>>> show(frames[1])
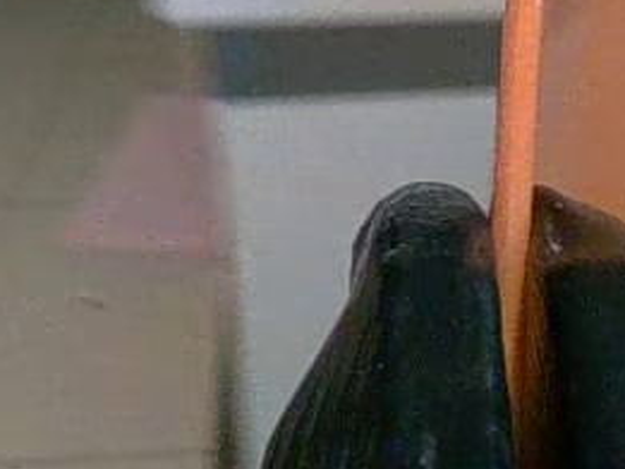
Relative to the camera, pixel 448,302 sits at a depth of 0.070 metres.
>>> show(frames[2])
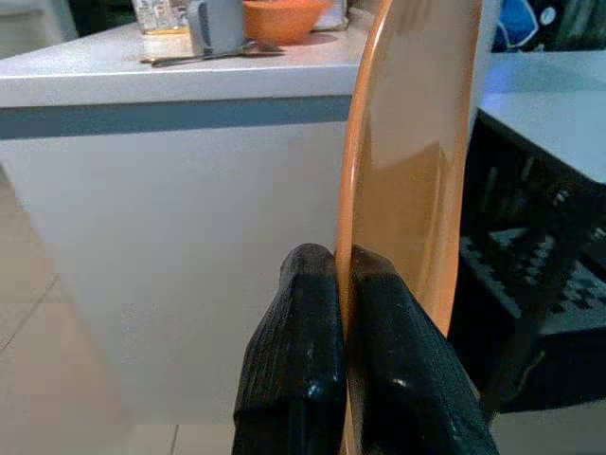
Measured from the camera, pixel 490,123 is 0.529 metres away.
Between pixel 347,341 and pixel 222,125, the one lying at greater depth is pixel 222,125.
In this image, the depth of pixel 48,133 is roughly 0.469 metres.
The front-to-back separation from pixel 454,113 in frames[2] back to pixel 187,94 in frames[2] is 0.265 metres.
